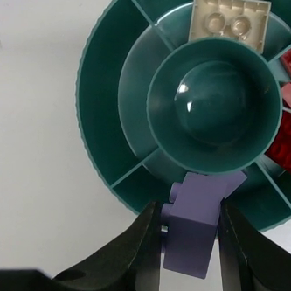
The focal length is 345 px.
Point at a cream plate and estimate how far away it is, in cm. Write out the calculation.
Pixel: (230, 21)
Endpoints: (191, 14), (266, 27)
Size in the image = sqrt((266 - 191)**2 + (27 - 14)**2) = 76 px
Actual size ~ 4.8 cm
Distance from the camera = focal length * actual size / size in the image = 345 * 4.8 / 76 = 21.8 cm
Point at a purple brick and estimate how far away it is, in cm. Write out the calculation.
Pixel: (192, 228)
Endpoints: (173, 270), (210, 175)
Size in the image = sqrt((210 - 173)**2 + (270 - 175)**2) = 102 px
Actual size ~ 4.3 cm
Distance from the camera = focal length * actual size / size in the image = 345 * 4.3 / 102 = 14.5 cm
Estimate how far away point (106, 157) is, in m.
0.21
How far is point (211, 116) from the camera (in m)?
0.24
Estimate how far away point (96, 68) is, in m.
0.20
